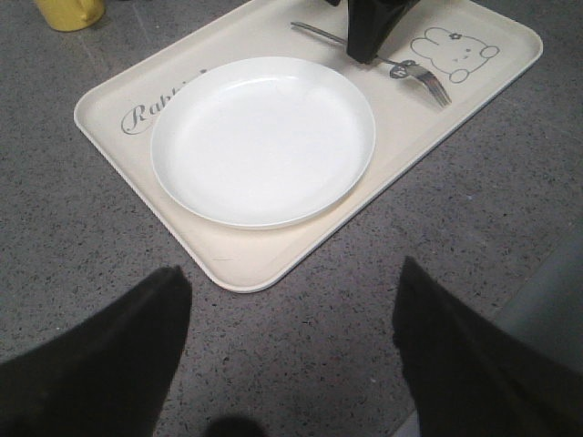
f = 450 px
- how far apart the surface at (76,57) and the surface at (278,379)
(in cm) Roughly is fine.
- 39 cm
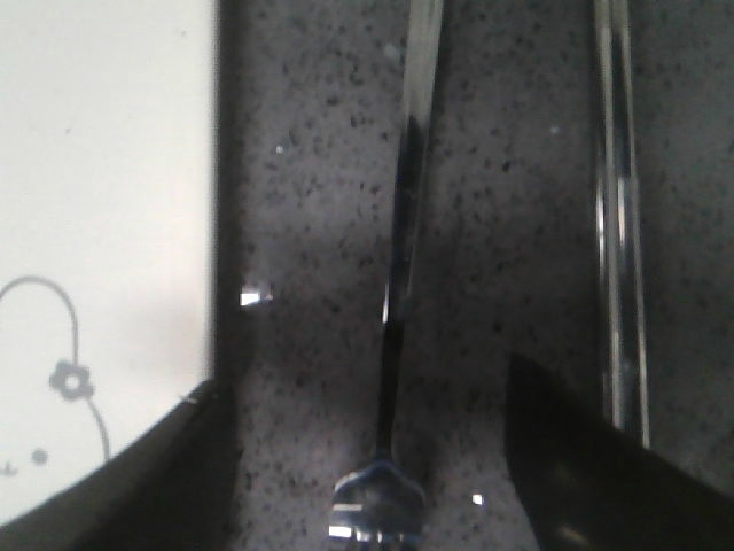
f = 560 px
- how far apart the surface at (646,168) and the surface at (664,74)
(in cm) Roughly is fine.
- 2 cm
